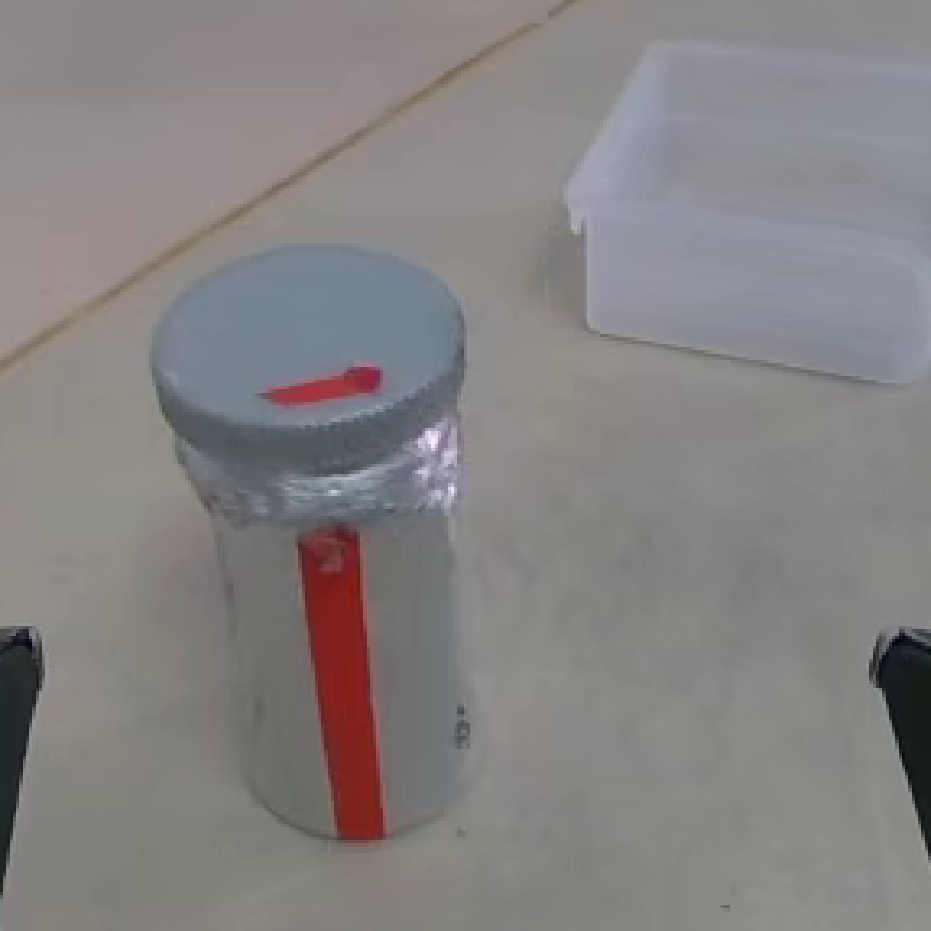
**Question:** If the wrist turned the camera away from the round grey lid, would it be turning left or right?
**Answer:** Right.

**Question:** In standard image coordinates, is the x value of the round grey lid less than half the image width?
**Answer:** Yes.

